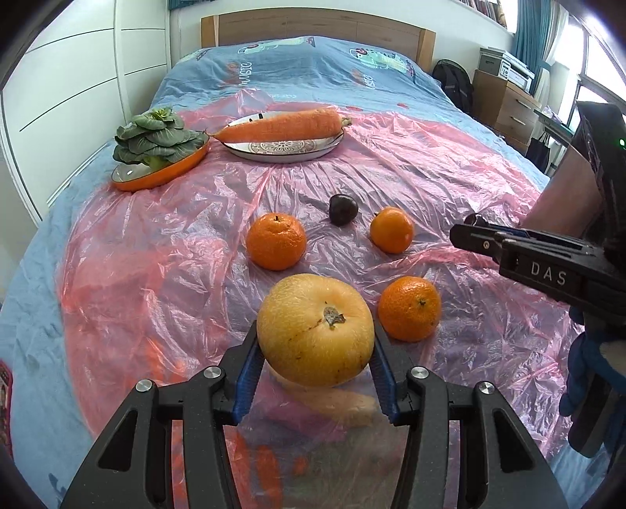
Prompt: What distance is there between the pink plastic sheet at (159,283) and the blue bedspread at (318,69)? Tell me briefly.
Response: About 99.9 centimetres, straight-line.

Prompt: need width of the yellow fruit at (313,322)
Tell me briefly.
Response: Best guess: 4.8 centimetres.

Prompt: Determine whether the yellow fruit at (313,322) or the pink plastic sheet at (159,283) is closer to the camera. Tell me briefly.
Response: The closer one is the yellow fruit.

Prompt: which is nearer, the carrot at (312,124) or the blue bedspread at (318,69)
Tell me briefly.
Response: The carrot is nearer the lens.

